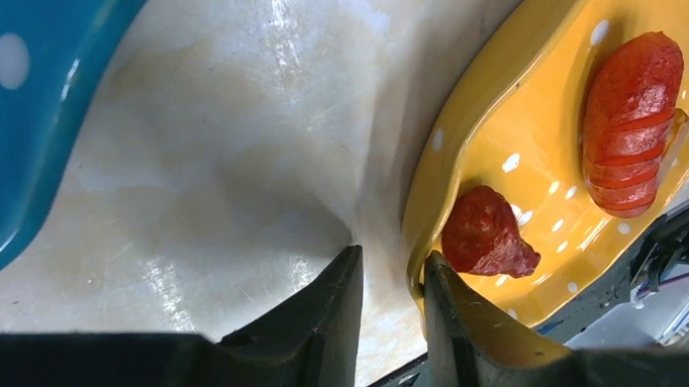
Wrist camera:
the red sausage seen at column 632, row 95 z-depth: 142 mm
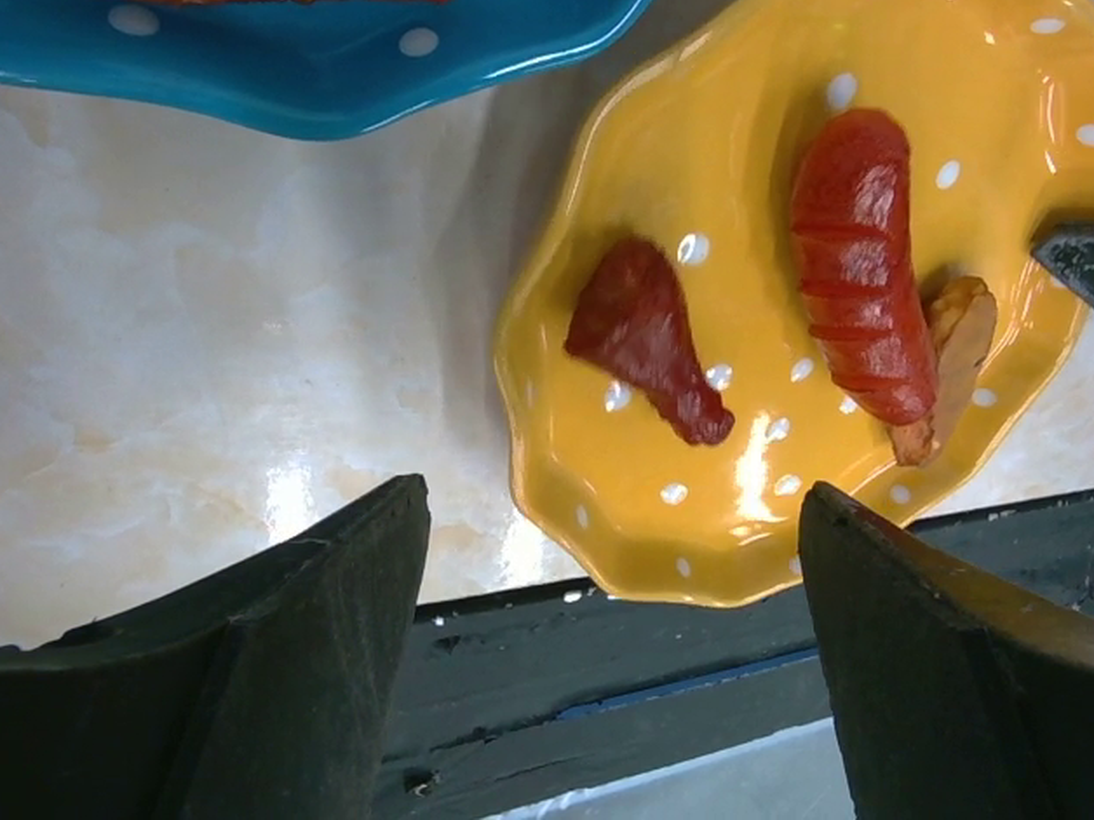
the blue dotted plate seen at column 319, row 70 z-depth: 126 mm
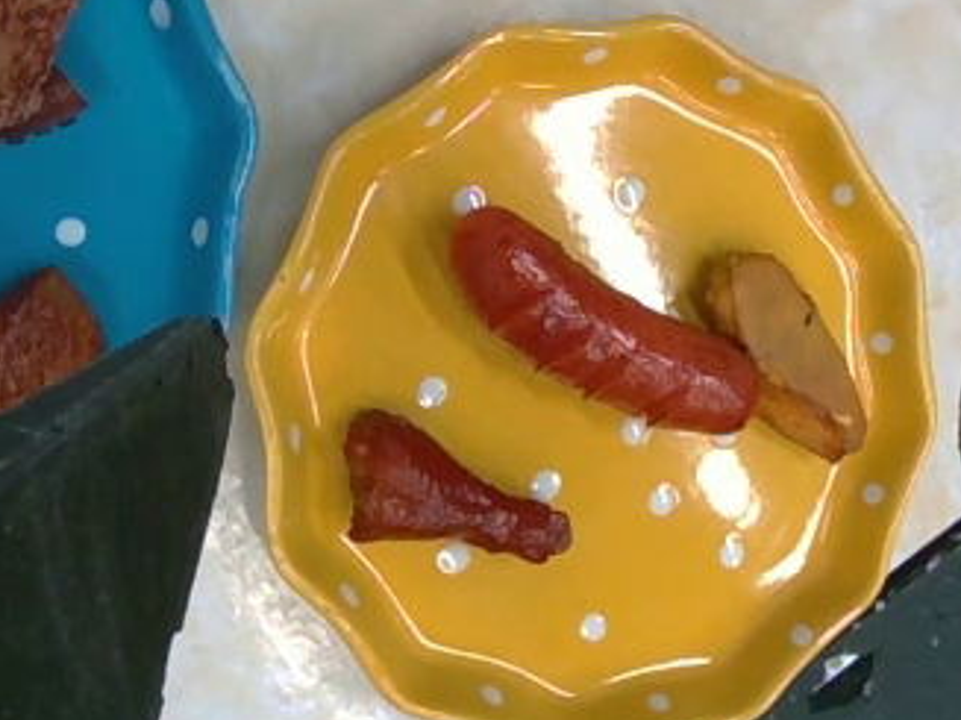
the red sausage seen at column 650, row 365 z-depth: 324 mm
